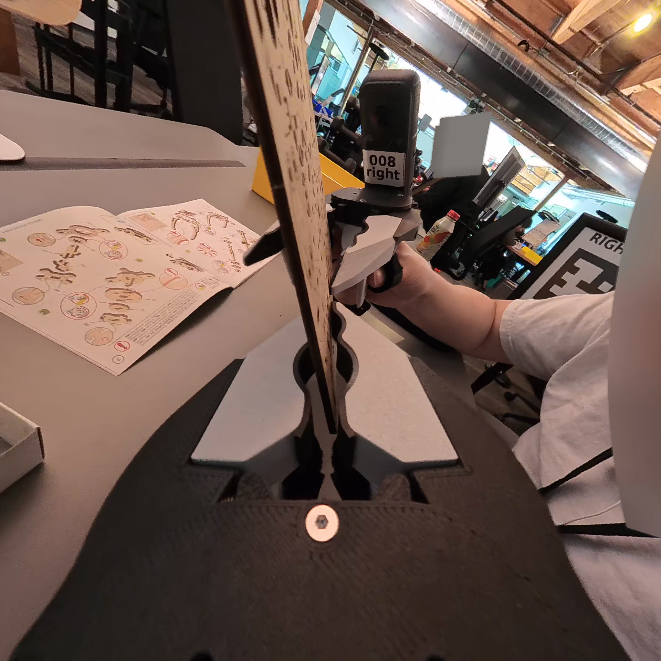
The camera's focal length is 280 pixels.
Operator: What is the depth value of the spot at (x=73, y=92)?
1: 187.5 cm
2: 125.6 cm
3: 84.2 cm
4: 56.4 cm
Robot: 1: 187.5 cm
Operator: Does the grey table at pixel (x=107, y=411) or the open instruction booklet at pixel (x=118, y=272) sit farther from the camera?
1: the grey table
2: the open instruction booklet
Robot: 2: the open instruction booklet
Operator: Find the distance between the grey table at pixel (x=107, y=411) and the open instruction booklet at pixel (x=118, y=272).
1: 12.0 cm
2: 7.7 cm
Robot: 1: 12.0 cm
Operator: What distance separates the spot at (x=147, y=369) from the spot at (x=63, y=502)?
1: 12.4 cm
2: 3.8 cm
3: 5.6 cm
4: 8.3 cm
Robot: 4: 8.3 cm
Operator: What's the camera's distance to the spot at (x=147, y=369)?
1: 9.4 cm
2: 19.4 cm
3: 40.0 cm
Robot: 2: 19.4 cm
